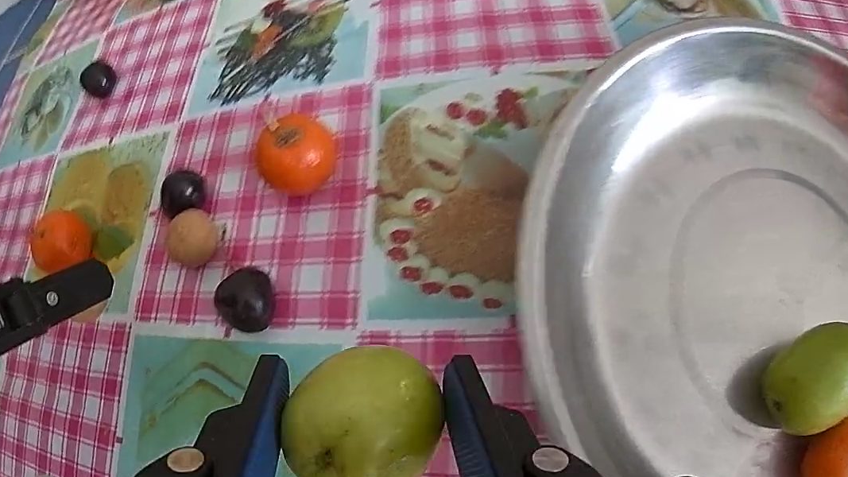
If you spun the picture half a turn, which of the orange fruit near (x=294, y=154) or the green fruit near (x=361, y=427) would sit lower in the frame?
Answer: The orange fruit.
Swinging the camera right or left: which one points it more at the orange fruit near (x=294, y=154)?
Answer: Left.
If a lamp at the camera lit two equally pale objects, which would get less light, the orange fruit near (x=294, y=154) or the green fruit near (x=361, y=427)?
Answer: The orange fruit.
